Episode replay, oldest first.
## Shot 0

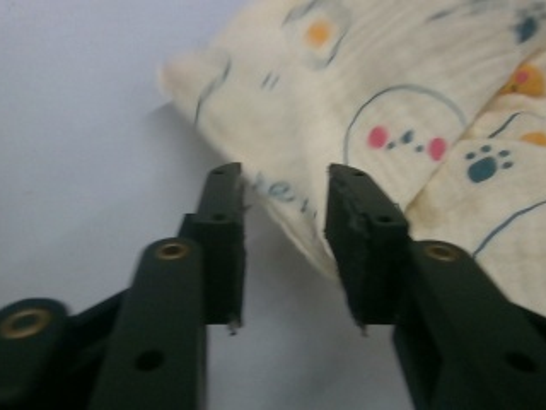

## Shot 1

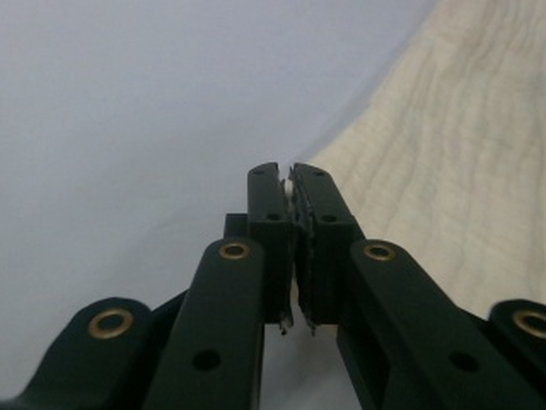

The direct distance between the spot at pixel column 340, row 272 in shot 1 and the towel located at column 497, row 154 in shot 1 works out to 12.0 cm.
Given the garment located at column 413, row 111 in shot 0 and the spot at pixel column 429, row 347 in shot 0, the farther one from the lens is the garment located at column 413, row 111 in shot 0.
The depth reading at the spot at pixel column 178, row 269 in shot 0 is 6.9 cm.
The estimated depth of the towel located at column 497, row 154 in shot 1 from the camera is 16.2 cm.
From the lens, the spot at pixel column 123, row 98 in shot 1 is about 16.1 cm away.
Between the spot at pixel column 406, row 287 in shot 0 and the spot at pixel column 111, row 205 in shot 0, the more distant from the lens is the spot at pixel column 111, row 205 in shot 0.
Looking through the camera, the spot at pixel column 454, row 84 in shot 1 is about 18.3 cm away.
